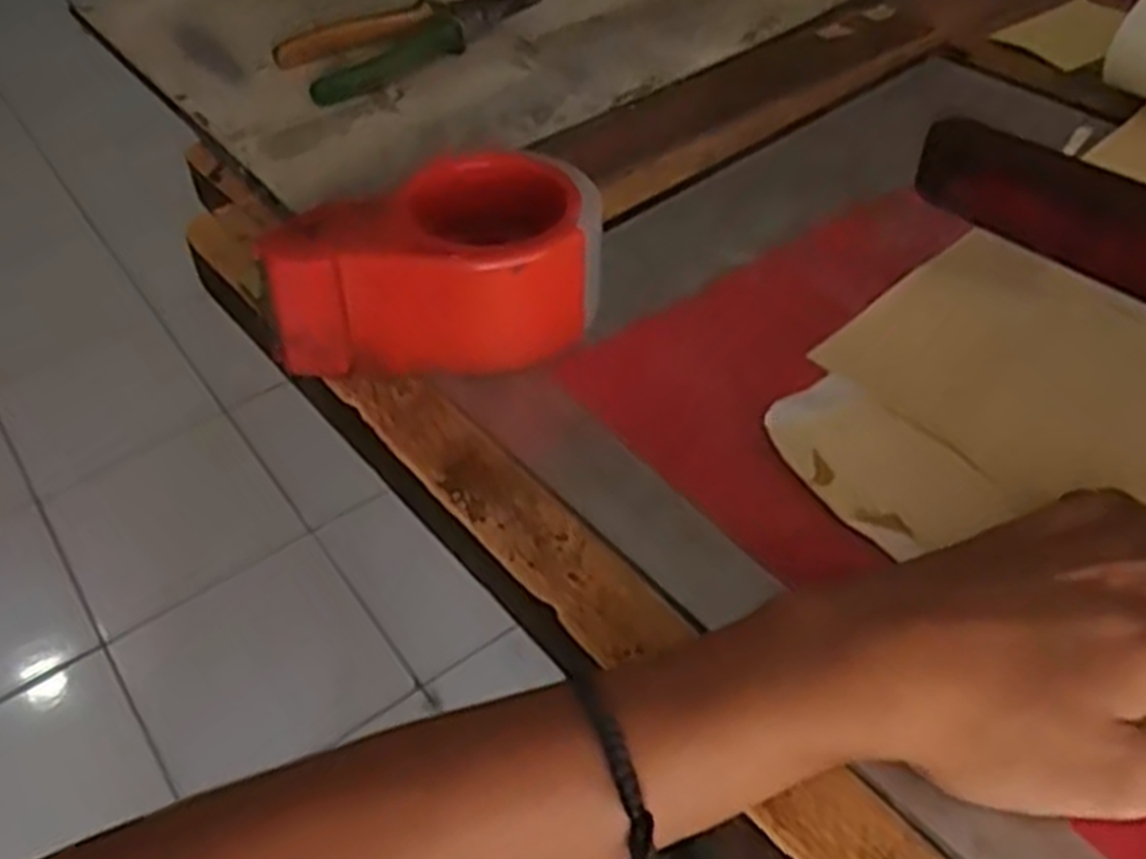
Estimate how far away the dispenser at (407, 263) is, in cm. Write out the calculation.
Opposite edges: (257, 259), (600, 254)
Actual span ≈ 15.0 cm
Span in the image = sqrt((600 - 257)^2 + (259 - 254)^2) = 343 px
Focal length ≈ 1080 px
Depth = focal length * actual span / span in the image = 1080 * 15.0 / 343 = 47.2 cm
